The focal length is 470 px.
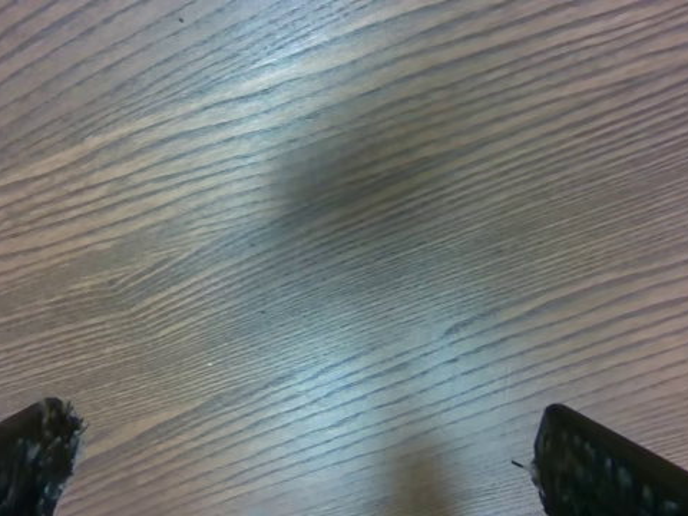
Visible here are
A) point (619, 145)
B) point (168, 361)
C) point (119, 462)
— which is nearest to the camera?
point (619, 145)

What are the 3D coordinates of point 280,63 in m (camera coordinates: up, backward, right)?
(0.093, -0.221, -0.031)

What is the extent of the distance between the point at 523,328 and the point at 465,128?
4.67 inches

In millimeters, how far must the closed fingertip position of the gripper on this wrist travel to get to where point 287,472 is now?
236

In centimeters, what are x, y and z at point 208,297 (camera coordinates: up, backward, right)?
(-2.2, -26.0, -7.7)

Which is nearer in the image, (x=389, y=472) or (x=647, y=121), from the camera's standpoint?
(x=647, y=121)

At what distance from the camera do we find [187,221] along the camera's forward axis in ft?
0.805

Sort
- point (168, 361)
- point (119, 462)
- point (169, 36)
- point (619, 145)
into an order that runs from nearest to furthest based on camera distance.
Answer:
point (169, 36) < point (619, 145) < point (168, 361) < point (119, 462)

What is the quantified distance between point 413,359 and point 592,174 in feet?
0.448

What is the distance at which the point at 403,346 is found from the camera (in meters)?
0.273

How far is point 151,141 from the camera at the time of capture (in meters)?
0.231

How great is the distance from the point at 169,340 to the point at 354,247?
4.83 inches

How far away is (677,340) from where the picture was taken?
275mm

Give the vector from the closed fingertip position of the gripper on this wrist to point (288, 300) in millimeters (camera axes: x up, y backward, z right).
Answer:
(11, -167, -25)

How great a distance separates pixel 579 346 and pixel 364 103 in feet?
0.602

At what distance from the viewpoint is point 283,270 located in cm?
25.6

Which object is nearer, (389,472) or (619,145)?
(619,145)

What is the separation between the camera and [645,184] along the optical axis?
9.61 inches

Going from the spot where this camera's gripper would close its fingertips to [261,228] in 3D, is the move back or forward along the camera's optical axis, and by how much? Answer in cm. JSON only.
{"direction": "forward", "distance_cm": 15.3}

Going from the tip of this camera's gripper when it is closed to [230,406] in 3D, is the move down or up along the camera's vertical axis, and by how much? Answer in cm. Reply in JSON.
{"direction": "down", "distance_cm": 5.8}

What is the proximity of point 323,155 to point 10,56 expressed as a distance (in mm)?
161

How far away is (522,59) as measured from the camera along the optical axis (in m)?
0.223

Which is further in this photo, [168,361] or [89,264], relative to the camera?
[168,361]

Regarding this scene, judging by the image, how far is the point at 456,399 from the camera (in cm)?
28.6

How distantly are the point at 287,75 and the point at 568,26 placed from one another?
0.431 ft

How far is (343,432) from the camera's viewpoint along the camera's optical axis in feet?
0.960

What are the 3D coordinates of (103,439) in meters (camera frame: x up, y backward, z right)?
(-0.119, -0.292, -0.157)
